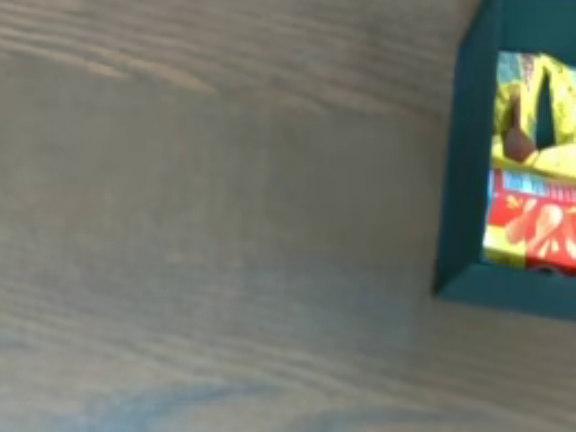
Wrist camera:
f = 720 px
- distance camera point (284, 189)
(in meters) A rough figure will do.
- 0.45 m
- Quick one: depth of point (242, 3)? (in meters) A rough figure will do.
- 0.50 m
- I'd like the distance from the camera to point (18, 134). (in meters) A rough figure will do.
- 0.46 m
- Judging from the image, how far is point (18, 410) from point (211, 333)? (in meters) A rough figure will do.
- 0.11 m
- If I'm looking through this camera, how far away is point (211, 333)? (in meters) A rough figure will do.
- 0.42 m
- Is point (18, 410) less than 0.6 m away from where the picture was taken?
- yes
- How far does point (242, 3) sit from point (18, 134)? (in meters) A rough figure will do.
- 0.17 m
